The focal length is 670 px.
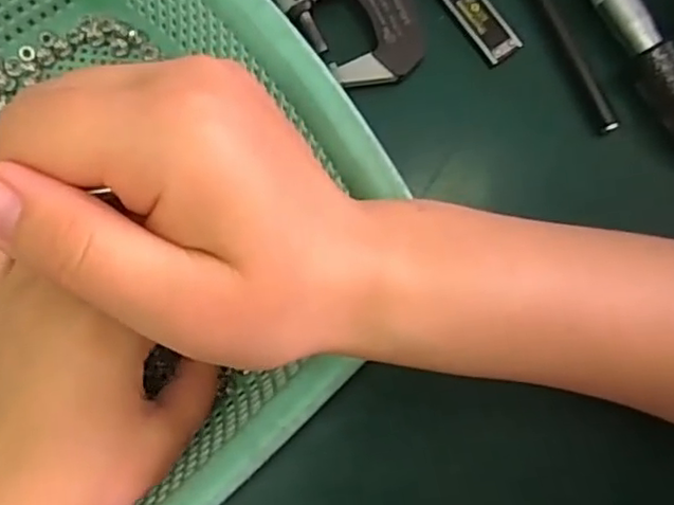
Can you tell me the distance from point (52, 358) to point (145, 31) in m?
0.16

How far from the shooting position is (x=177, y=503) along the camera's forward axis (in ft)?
0.71

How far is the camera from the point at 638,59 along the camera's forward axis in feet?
0.99

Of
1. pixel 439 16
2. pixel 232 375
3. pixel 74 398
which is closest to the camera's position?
pixel 74 398

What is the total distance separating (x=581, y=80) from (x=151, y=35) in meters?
0.20

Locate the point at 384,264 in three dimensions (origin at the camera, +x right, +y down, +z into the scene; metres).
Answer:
(0.012, 0.003, 0.180)

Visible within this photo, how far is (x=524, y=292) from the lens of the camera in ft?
0.64

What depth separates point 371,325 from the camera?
0.18 metres

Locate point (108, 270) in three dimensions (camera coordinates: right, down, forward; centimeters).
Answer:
(-4.8, 0.4, 13.7)

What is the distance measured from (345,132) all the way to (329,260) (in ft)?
0.24

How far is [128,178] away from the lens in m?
0.14

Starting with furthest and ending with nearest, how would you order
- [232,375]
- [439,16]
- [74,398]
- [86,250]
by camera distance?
1. [439,16]
2. [232,375]
3. [74,398]
4. [86,250]

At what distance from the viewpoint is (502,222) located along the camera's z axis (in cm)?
20.9

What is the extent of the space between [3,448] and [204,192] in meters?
0.12

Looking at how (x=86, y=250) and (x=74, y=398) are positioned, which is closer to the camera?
(x=86, y=250)

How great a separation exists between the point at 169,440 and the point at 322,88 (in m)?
0.13

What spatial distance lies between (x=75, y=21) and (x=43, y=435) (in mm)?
186

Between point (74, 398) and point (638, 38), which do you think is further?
point (638, 38)

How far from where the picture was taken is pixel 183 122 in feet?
0.46

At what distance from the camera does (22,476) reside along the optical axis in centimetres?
19.7

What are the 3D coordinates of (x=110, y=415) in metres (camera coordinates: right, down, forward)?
(-0.072, 0.051, 0.210)

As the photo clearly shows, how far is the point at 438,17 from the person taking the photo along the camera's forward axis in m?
0.31
